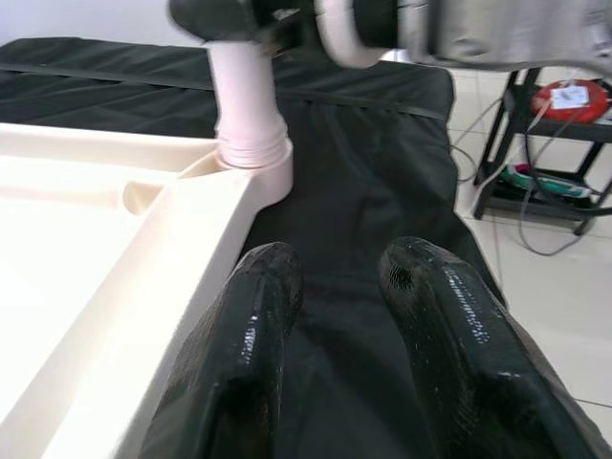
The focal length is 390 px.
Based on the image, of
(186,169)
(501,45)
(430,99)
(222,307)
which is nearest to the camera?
(222,307)

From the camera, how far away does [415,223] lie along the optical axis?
0.934 ft

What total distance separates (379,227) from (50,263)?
8.97 inches

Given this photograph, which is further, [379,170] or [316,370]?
[379,170]

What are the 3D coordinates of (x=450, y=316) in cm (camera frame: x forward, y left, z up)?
(6.5, -2.3, -1.4)

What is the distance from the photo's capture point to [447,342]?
0.212ft

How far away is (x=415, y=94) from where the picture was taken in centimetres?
41.6

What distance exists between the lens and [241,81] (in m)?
0.259

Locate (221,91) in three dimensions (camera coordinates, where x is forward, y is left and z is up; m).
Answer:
(0.271, 0.061, 0.096)

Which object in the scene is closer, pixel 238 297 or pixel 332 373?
pixel 238 297

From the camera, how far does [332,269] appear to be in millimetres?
260

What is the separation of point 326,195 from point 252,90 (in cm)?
9.9

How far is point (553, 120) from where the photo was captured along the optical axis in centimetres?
92.6

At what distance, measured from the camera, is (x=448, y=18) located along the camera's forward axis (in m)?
0.156

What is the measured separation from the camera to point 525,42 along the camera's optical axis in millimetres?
144

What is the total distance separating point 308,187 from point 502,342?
0.271m

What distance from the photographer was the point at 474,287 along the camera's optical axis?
68 millimetres

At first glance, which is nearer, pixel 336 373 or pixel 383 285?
pixel 383 285

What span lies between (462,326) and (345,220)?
9.09 inches

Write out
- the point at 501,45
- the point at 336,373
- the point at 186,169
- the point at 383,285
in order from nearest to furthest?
the point at 383,285 < the point at 501,45 < the point at 336,373 < the point at 186,169

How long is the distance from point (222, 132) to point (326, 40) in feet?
0.422

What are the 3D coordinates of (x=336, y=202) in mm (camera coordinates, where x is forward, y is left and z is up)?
(308, -21, 21)

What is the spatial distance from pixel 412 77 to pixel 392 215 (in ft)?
0.745
